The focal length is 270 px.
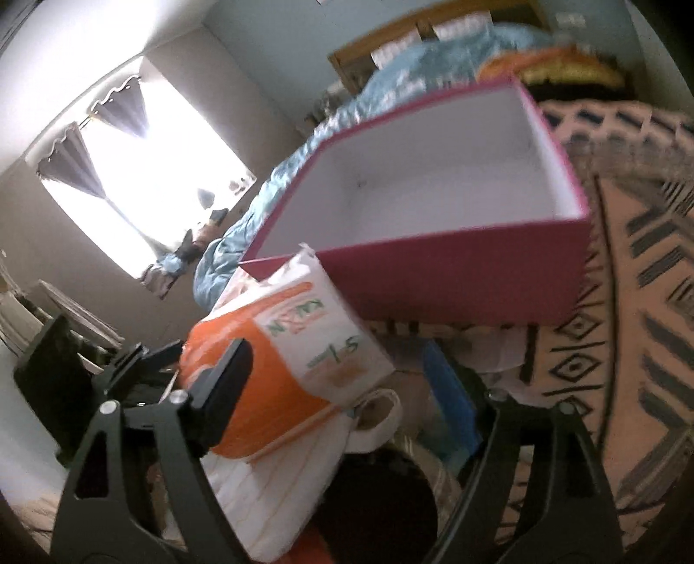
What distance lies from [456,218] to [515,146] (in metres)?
0.138

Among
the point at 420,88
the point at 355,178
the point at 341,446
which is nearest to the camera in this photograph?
the point at 341,446

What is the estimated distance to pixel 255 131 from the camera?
232.6 cm

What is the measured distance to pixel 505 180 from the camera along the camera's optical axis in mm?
250

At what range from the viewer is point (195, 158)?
6.904 feet

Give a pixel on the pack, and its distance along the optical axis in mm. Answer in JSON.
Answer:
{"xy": [286, 369], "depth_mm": 125}

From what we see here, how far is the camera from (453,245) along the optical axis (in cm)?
12.6

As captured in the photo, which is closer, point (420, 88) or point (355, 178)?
point (355, 178)

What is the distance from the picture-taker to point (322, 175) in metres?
0.370

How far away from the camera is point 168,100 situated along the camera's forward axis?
1792 millimetres

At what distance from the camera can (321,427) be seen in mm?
137

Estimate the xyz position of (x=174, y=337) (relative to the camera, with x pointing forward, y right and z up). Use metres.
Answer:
(1.895, -1.357, -0.541)

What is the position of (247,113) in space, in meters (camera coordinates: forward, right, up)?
(2.237, -0.902, 1.596)

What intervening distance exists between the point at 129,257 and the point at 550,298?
8.382ft

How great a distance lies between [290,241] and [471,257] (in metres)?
0.239

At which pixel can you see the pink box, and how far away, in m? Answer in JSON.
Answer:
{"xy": [434, 208], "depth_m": 0.296}

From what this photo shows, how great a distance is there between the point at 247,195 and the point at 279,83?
1239 millimetres

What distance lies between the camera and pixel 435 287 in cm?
16.6

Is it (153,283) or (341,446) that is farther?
(153,283)
